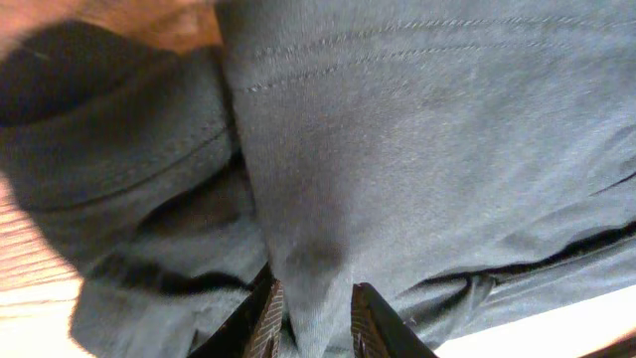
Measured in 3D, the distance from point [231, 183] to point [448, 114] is 8.4 cm.
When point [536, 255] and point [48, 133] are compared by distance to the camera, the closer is point [48, 133].
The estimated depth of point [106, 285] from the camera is 12.6 cm.
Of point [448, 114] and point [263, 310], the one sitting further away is point [448, 114].
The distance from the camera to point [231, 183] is 12.0 cm.
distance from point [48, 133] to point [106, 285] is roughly 6.5 cm
